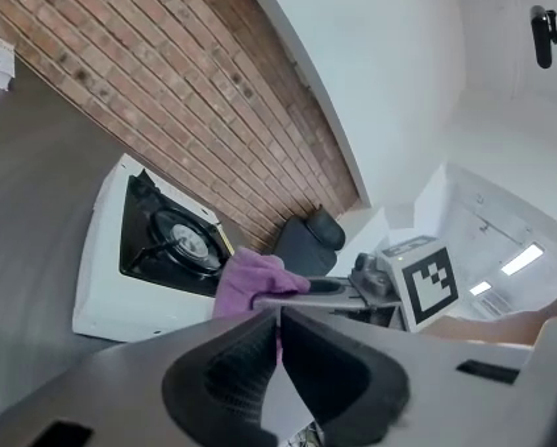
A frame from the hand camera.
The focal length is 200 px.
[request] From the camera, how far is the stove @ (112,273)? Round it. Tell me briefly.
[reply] About 13 cm.
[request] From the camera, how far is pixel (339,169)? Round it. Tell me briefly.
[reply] About 117 cm.
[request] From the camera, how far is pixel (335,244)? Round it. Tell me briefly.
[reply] About 124 cm.
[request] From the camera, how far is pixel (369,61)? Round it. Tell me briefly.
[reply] About 68 cm.
